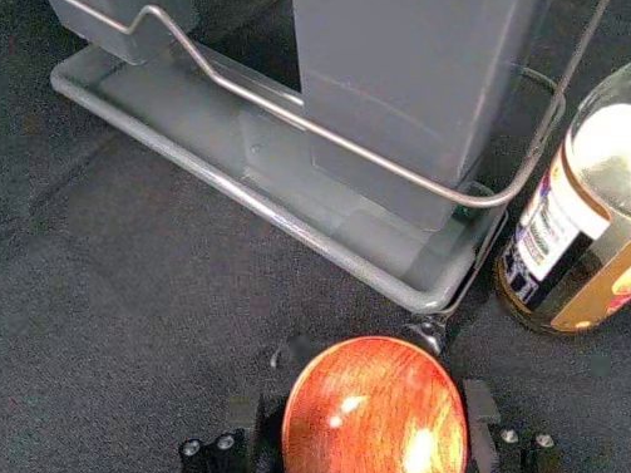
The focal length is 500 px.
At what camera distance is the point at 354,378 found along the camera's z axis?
0.174 meters

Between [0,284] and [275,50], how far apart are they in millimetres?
181

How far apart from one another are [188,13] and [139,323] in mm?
141

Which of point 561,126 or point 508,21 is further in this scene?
point 561,126

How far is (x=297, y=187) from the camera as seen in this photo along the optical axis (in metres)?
0.225

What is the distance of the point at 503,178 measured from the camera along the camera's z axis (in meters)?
0.242

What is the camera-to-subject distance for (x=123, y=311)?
209 mm

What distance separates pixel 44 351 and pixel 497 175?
0.718 ft

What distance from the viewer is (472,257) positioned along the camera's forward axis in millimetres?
198

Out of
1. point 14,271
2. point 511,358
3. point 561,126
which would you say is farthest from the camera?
point 561,126

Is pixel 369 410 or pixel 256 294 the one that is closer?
pixel 369 410

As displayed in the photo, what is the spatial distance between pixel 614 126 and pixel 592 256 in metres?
0.040

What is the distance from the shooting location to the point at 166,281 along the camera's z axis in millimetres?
213

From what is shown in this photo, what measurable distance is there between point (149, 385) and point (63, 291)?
0.058 meters

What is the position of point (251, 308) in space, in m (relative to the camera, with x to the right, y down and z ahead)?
(-0.026, 0.029, 0.207)

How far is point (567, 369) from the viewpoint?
0.192 m

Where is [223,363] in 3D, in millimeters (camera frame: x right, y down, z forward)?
(-36, 50, 198)

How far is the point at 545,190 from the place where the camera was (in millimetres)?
151

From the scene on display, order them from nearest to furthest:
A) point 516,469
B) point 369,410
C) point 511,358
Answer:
point 516,469
point 369,410
point 511,358

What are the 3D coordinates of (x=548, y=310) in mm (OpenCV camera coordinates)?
(84, 27, 176)

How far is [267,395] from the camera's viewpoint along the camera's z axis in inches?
7.47

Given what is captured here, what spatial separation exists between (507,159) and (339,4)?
0.157 meters
